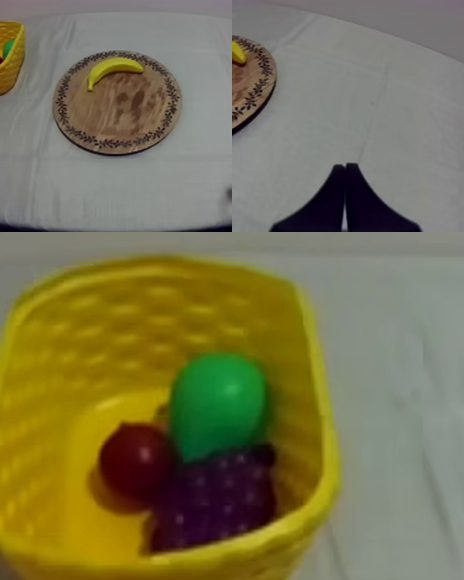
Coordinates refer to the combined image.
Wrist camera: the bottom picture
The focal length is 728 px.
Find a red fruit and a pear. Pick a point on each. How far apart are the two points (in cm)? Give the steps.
Red fruit: pixel (133, 457), depth ≈ 41.2 cm
Pear: pixel (217, 399), depth ≈ 42.4 cm
Gap in the image plane ≈ 5.9 cm
Depth gap = 42.4 - 41.2 = 1.2 cm
Total distance = √(gap in the image plane² + depth gap²) = √(5.9² + 1.2²) = 6.0 cm
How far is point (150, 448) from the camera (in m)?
0.415
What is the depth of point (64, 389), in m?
0.449
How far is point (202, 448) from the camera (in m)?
0.428
